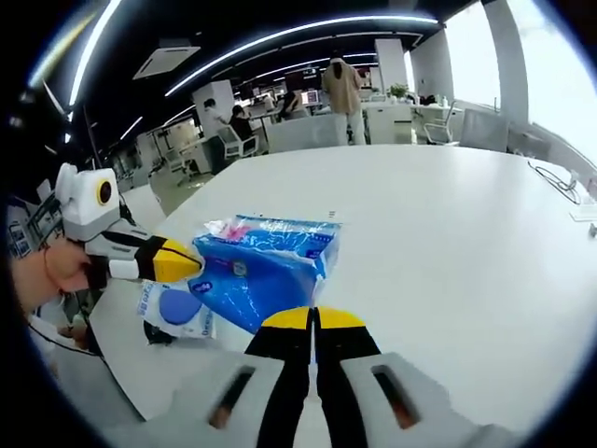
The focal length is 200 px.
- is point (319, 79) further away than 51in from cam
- yes
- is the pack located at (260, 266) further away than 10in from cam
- no
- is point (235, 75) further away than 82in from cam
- yes
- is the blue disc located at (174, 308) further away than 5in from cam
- yes
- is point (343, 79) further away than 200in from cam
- no
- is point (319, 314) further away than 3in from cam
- yes
